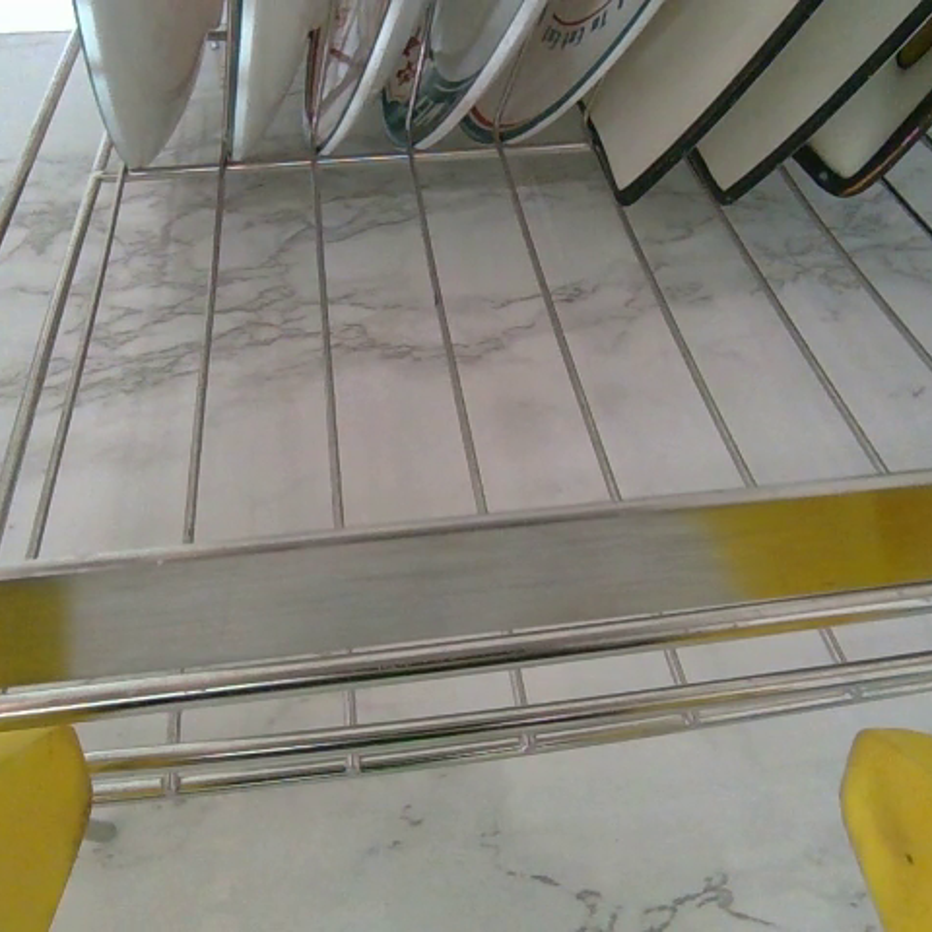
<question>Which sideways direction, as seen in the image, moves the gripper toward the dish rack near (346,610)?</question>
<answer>left</answer>
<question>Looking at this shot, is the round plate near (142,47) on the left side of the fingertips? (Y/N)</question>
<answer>Y.</answer>
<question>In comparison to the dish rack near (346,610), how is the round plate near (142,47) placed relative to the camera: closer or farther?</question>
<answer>farther</answer>
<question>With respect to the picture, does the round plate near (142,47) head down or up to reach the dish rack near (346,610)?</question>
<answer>down</answer>
